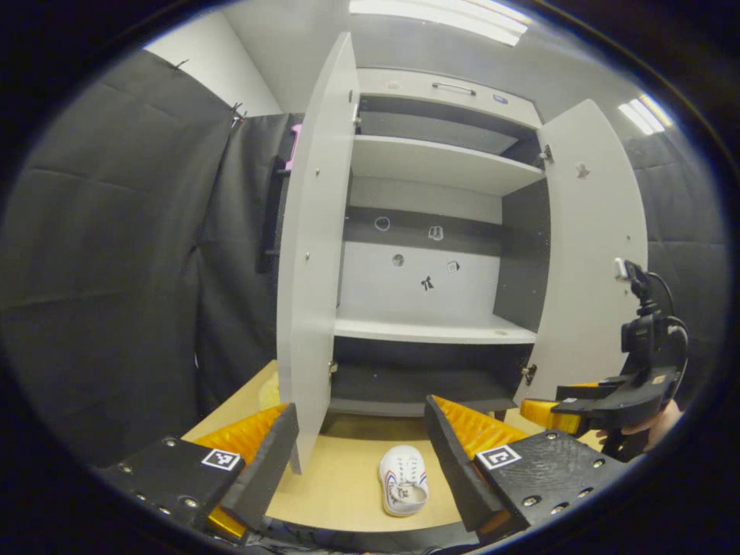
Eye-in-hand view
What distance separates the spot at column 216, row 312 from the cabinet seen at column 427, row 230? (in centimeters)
79.9 cm
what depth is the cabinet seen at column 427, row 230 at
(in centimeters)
Approximately 69.2 cm.
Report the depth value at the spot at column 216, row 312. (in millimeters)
Roughly 781 mm.
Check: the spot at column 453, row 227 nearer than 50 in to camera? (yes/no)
yes
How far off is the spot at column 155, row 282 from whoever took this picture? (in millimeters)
Roughly 696 mm from the viewpoint.
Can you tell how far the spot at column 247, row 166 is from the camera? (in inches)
I'd estimate 29.6 in.
